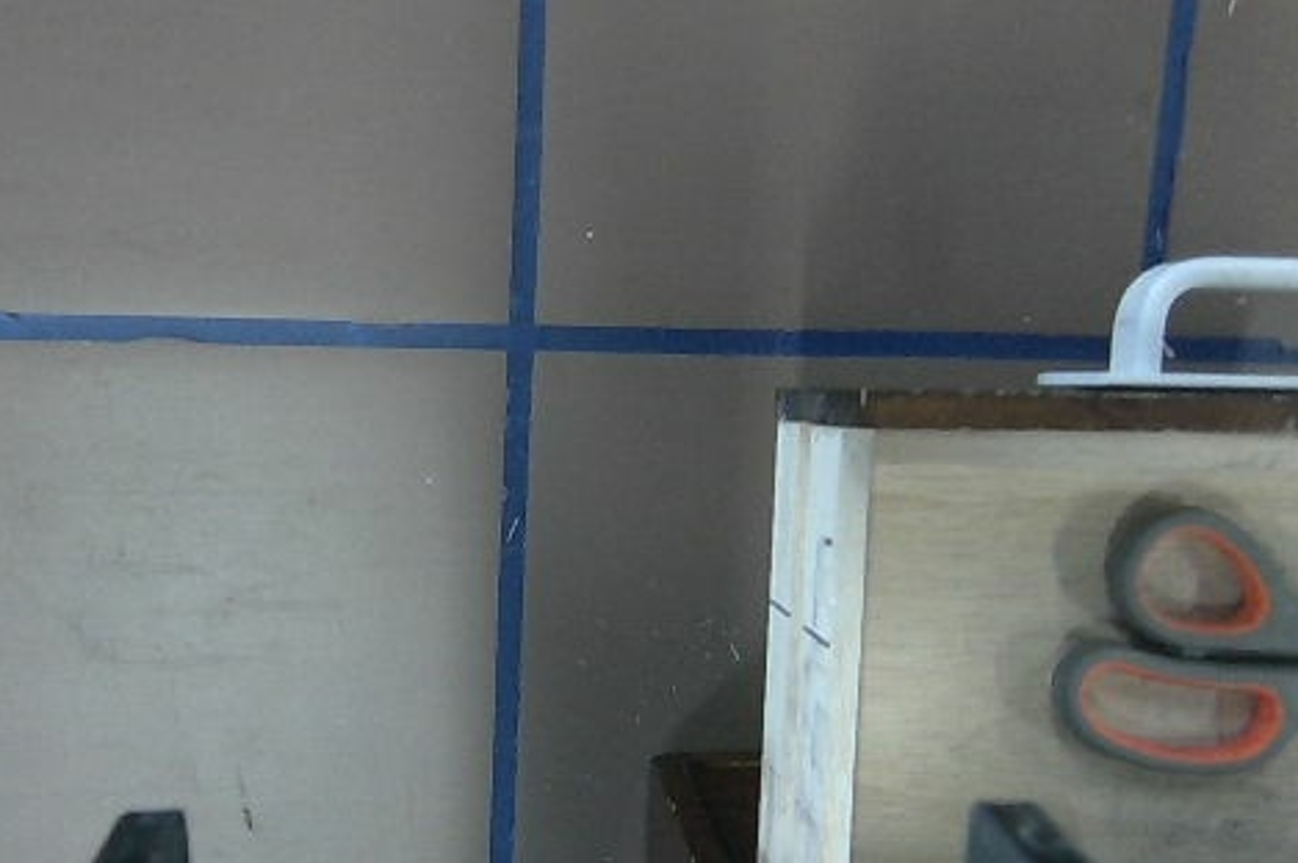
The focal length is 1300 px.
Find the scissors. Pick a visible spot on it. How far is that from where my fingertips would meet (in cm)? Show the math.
Where the fingertips would meet: pixel (577, 819), depth: about 15.9 cm
Scissors: pixel (1252, 662), depth: about 38.3 cm
Ahead = object depth - fingertip depth = 38.3 - 15.9 = 22.4 cm
Right of the fingertips: about 21.7 cm
Down from the fingertips: about 0.8 cm
Distance = sqrt(ahead^2 + right^2 + down^2) = sqrt(22.4^2 + 21.7^2 + 0.8^2) = 31.2 cm
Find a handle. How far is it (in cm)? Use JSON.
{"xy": [1141, 316], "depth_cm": 34.0}
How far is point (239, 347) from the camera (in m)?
0.480
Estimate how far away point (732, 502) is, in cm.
49.6
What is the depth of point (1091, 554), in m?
0.381
